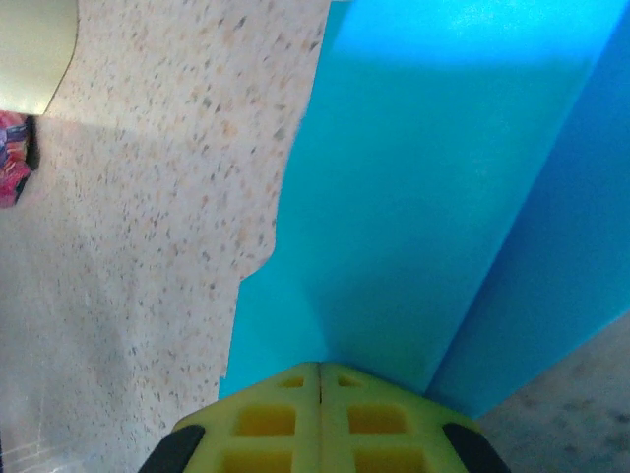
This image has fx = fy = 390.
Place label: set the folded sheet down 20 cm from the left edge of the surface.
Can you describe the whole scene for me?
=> A blue folded sheet, possibly paper, lies on a pale speckled surface, with a yellow gripper reaching in from the bottom. At the left edge there is a pale curved object and, below it, part of a pink and dark patterned item.
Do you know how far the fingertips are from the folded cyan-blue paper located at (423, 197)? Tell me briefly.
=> 52 mm.
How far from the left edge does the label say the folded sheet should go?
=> The label says it should go 20 cm from the left edge.
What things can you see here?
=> A folded sheet, a speckled surface, gripper fingers, a pale curved object and a patterned item at the left edge.
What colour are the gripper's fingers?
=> Yellow, with dark parts at the sides.
